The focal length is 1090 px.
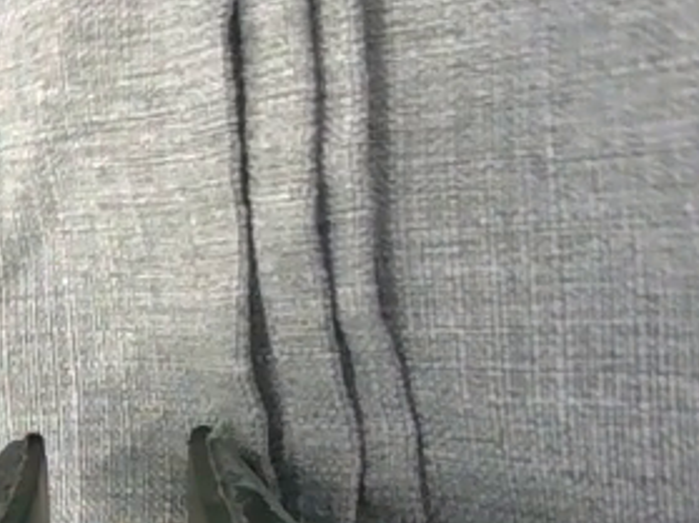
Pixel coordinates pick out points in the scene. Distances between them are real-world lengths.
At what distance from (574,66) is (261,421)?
0.189 feet

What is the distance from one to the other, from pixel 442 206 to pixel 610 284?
2.1 cm

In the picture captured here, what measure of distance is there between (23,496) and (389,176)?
58 millimetres

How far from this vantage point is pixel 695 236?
12.5 centimetres

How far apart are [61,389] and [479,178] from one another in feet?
0.22

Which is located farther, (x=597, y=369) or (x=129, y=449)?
(x=129, y=449)

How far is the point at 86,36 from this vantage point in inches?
5.94

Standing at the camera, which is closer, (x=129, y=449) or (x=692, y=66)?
(x=692, y=66)

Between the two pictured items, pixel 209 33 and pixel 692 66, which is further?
pixel 209 33

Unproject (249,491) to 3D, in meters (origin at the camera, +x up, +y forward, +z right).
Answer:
(-0.025, 0.119, -0.011)

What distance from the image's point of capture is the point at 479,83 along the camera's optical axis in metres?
0.13

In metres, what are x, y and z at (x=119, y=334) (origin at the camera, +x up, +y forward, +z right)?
(-0.010, 0.152, -0.033)

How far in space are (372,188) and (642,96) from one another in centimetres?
3.2

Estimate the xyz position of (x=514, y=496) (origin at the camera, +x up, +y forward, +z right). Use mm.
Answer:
(-28, 133, 19)

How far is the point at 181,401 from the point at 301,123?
0.04 m

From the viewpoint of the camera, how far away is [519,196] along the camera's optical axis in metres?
0.13

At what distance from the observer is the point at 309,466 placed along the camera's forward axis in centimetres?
14.2

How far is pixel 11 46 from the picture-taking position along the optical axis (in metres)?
0.15

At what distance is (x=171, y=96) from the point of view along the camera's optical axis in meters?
0.15

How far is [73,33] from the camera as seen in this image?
0.15 metres

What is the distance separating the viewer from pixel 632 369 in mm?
127
